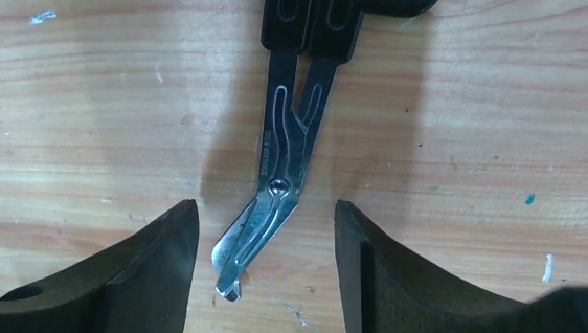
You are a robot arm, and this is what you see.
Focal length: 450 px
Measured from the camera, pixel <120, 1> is 12.7cm away.
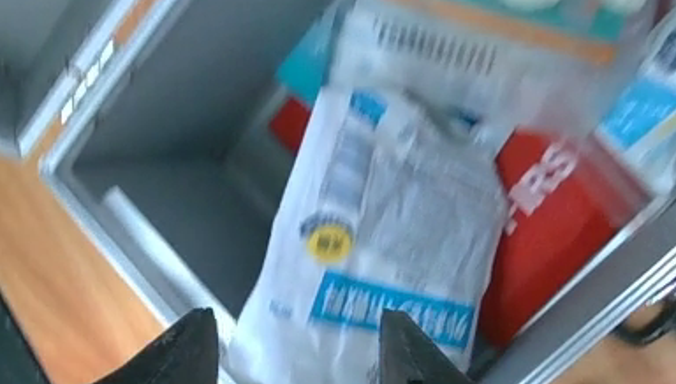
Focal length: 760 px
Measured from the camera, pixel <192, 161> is 33.3cm away.
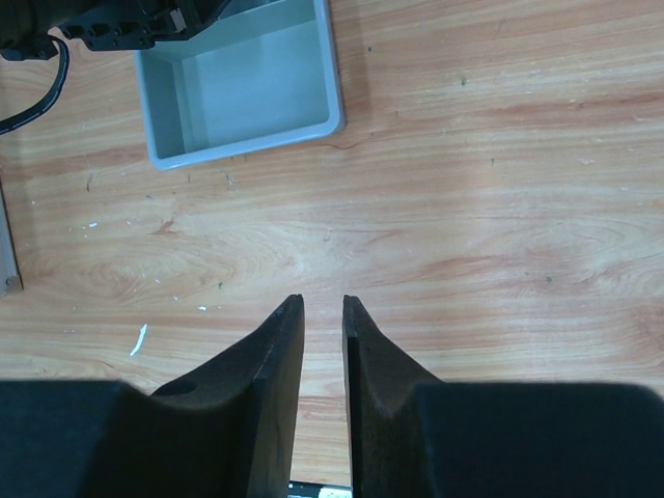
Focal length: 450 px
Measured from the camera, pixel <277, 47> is 31.7cm away.
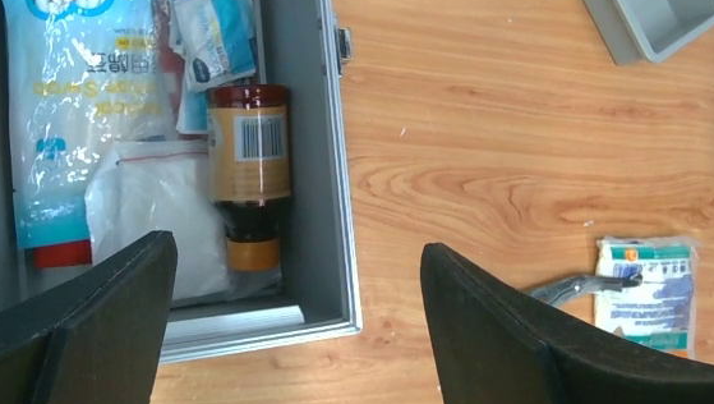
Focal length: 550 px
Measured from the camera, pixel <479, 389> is 10.6cm away.
